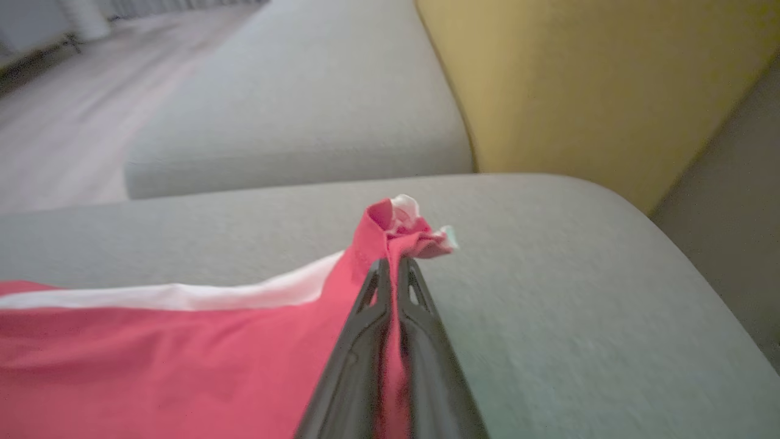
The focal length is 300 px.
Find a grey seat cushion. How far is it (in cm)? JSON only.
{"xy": [315, 104], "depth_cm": 46.9}
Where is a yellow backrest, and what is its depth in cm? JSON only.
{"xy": [599, 84], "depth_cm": 32.1}
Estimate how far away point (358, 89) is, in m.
0.498
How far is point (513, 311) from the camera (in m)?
0.210
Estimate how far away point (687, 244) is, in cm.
44.8
